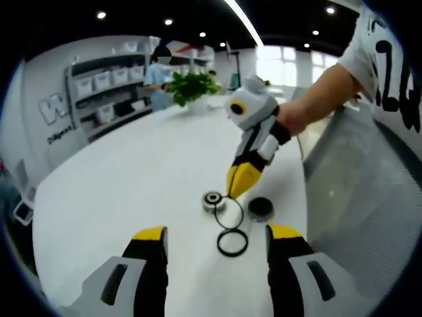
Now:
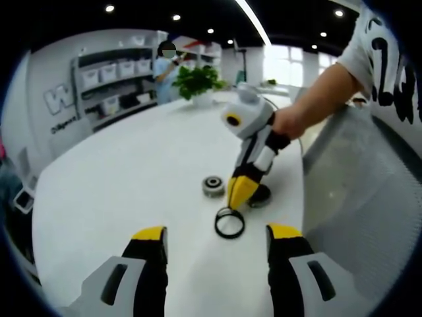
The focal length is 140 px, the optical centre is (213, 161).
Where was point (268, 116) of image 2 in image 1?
moved
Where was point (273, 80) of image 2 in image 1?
[267, 81]
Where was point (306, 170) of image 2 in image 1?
[307, 176]
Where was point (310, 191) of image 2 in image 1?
[312, 197]
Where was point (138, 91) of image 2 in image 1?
[133, 98]
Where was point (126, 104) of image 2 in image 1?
[121, 111]
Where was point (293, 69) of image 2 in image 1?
[287, 68]
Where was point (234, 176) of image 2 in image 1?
moved
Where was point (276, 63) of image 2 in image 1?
[269, 64]
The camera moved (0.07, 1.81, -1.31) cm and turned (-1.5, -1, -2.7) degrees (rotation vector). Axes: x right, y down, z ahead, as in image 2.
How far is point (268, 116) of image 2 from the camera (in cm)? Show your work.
In image 1: it moved, so can't triangulate
Depth ≈ 20.5 cm
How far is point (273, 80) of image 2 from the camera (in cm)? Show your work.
In image 1: (267, 81)
Lens distortion: too large to triangulate
Depth ≈ 347.7 cm
